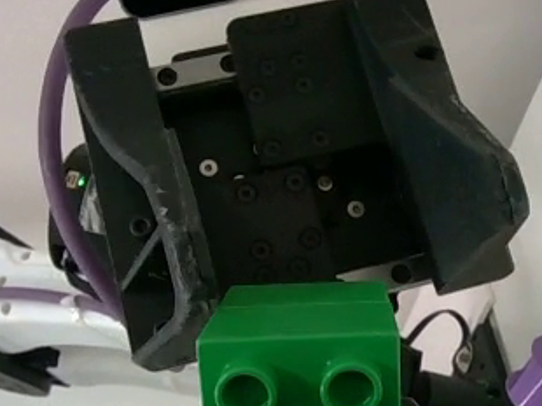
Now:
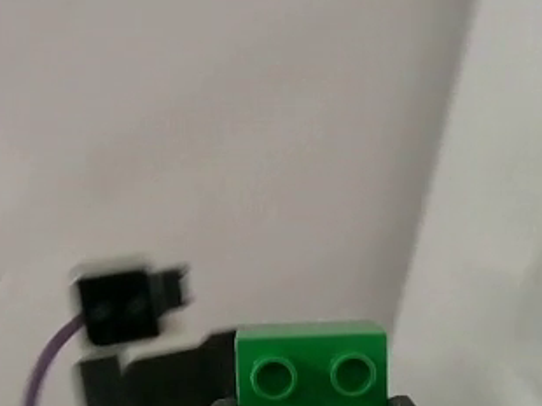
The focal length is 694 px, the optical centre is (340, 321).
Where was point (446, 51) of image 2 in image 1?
out of view
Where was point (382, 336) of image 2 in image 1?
moved
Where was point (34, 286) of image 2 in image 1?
out of view
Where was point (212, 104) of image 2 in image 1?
out of view
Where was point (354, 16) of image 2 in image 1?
out of view
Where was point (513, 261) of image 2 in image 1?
out of view
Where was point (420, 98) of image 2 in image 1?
out of view
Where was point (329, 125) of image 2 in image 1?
out of view
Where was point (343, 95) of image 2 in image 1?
out of view
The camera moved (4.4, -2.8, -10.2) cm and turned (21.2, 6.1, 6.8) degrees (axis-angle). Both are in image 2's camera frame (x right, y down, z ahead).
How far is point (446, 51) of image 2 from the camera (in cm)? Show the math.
Match in image 1: out of view, so can't triangulate
Depth by eye ≈ 79.0 cm
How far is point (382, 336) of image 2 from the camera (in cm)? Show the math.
Match in image 1: it moved, so can't triangulate
Depth by eye ≈ 14.2 cm
